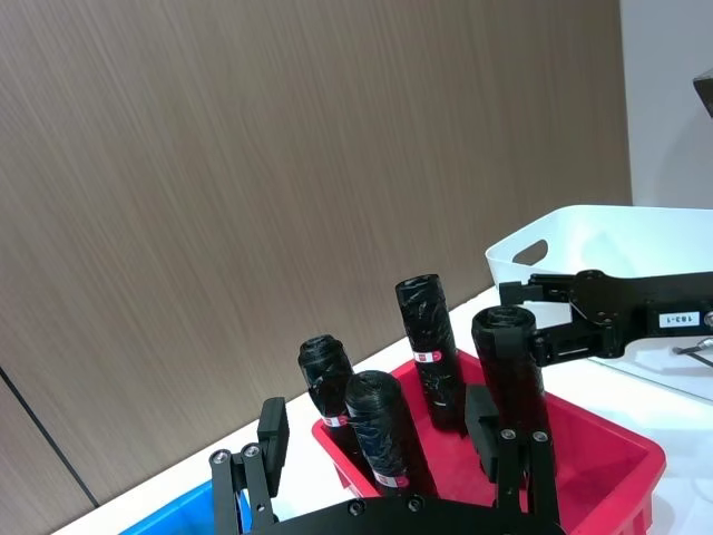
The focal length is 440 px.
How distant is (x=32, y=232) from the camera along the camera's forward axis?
44.0cm

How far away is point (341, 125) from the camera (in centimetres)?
56.7

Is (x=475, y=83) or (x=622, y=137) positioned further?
(x=622, y=137)

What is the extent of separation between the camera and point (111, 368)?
1.624ft

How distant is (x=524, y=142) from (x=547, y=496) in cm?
66.2

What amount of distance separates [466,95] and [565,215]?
229 mm

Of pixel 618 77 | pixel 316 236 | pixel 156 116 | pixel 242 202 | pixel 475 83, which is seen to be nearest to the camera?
pixel 156 116

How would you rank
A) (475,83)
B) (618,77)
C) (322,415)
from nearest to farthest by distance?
(322,415) < (475,83) < (618,77)

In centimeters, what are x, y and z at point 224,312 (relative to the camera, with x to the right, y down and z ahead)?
(-16.6, 6.4, 54.3)

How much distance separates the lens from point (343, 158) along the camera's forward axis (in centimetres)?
57.7

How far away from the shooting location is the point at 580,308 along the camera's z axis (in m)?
0.287

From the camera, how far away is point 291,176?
550 mm

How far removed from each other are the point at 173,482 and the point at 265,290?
0.830 ft

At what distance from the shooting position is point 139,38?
0.451 meters

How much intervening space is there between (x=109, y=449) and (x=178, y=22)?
19.18 inches

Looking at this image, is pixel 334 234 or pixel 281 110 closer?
pixel 281 110

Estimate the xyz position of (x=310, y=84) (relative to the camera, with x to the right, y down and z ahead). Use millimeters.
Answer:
(-59, -218, 539)

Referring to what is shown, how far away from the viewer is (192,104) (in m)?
0.485

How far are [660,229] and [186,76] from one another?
0.598m

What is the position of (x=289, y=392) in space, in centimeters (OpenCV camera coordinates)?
(-9.5, 18.1, 60.2)

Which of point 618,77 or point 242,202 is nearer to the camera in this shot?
point 242,202

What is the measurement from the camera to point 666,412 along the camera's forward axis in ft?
1.339

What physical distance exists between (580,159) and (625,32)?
0.227 m
